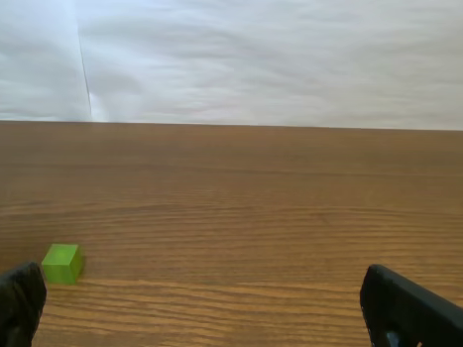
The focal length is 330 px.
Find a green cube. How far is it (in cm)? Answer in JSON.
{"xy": [62, 263], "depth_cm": 30.3}
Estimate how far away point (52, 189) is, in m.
0.448
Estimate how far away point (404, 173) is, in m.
0.497
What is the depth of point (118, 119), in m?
0.646
